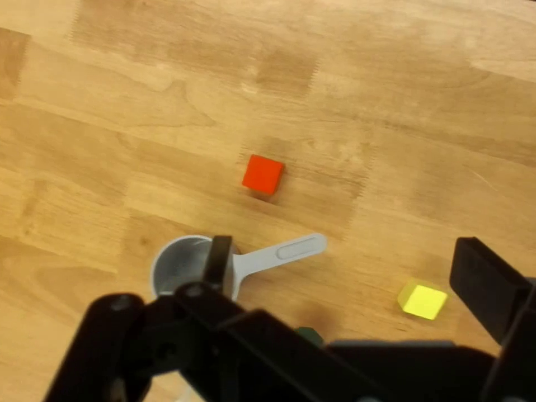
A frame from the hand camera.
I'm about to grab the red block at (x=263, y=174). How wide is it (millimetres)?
33 millimetres.
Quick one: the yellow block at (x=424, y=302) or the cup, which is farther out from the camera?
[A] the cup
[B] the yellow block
A
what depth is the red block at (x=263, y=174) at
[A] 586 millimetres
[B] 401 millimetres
B
